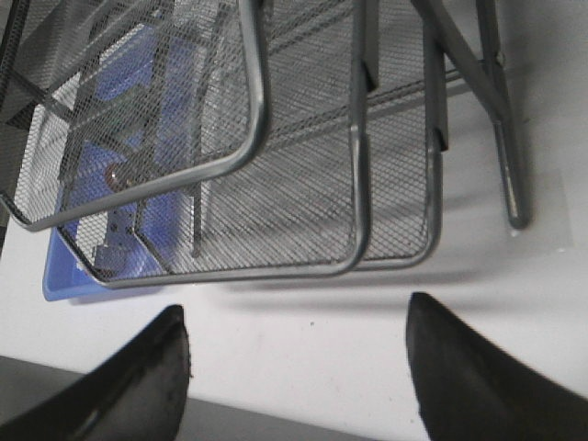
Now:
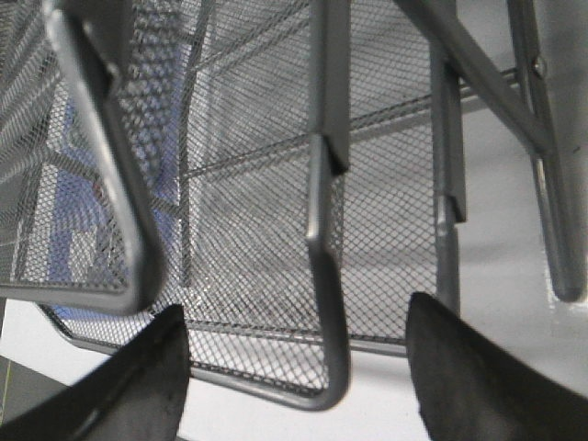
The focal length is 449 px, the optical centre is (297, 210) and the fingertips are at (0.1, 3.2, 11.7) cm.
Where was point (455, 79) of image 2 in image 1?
[441, 56]
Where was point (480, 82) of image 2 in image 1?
[459, 58]
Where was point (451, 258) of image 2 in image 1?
[437, 177]
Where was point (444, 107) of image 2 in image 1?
[433, 70]
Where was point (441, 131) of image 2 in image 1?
[431, 85]
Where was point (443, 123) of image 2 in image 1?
[432, 80]
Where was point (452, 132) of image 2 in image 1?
[439, 86]
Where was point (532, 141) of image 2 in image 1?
[494, 107]
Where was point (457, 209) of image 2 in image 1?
[442, 141]
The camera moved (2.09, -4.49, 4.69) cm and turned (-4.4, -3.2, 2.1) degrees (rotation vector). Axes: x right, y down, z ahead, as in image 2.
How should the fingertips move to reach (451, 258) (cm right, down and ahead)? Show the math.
Same point in image 1: (437, 177)
Lens distortion: small
Without the rotation = (437, 177) rotated by (4.4, 3.2, -2.1) degrees = (464, 135)
Parallax in y = 135 - 258 = -123 px
Pixels from centre = 135 - 210 = -75 px
Depth = (focal length * move down - pixels from centre * move ahead) / parallax = (449 * (-4.49) - (-75) * 4.69) / (-123) = (-2016.01 - (-351.75)) / (-123) = -1664.26 / (-123) = 13.5 cm
Right of the camera = (x - centre x) * depth / focal length = (451 - 297) * 13.5 / 449 = 4.6 cm
Down from the camera = (y - centre y) * depth / focal length = (258 - 210) * 13.5 / 449 = 1.4 cm
From the fingertips = (right, down, depth) - fingertips = (4.6, 1.4, 13.5) - (0.1, 3.2, 11.7) = (4.5, -1.8, 1.8) cm
Would closing now pinch that exact spot? no
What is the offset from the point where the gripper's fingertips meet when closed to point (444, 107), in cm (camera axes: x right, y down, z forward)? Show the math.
Same point in image 1: (433, 70)
Lens distortion: small
Without the rotation = (433, 70) rotated by (4.4, 3.2, -2.1) degrees = (459, 22)
Parallax in y = 22 - 107 = -85 px
Pixels from centre = 22 - 210 = -188 px
Depth = (focal length * move down - pixels from centre * move ahead) / parallax = (449 * (-4.49) - (-188) * 4.69) / (-85) = (-2016.01 - (-881.72)) / (-85) = -1134.29 / (-85) = 13.3 cm
Right of the camera = (x - centre x) * depth / focal length = (444 - 297) * 13.3 / 449 = 4.4 cm
Down from the camera = (y - centre y) * depth / focal length = (107 - 210) * 13.3 / 449 = -3.1 cm
From the fingertips = (right, down, depth) - fingertips = (4.4, -3.1, 13.3) - (0.1, 3.2, 11.7) = (4.3, -6.3, 1.6) cm
Would closing now pinch that exact spot? no
